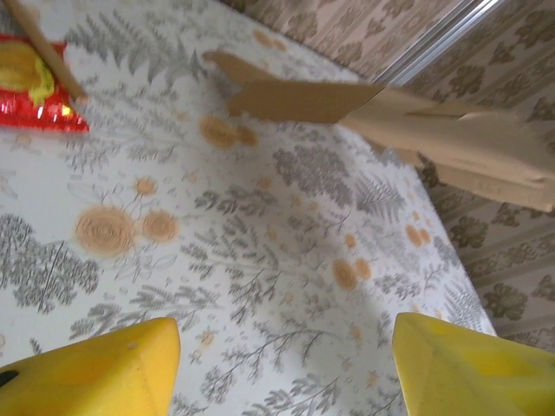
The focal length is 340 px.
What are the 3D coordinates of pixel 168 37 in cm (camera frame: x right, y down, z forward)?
(-13.5, -20.6, 40.5)

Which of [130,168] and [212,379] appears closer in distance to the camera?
[212,379]

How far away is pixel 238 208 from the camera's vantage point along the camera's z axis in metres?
0.35

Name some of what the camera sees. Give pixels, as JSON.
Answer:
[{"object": "paper box", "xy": [434, 120]}]

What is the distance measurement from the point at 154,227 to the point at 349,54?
2.020 ft

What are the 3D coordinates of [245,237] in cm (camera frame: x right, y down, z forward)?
(-3.4, 2.9, 33.2)

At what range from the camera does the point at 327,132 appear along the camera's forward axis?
54.2 centimetres

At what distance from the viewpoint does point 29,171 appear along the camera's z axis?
0.24 meters

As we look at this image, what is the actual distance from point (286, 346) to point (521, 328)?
0.52 m

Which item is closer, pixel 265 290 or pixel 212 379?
pixel 212 379

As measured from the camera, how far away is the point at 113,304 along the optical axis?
0.755ft

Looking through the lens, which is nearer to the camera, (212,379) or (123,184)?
(212,379)

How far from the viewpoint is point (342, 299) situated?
37.6cm

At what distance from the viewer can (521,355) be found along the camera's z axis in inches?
2.63

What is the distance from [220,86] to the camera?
0.42m

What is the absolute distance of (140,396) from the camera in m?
0.07

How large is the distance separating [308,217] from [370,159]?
0.802 feet

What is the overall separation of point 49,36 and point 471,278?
0.74 metres
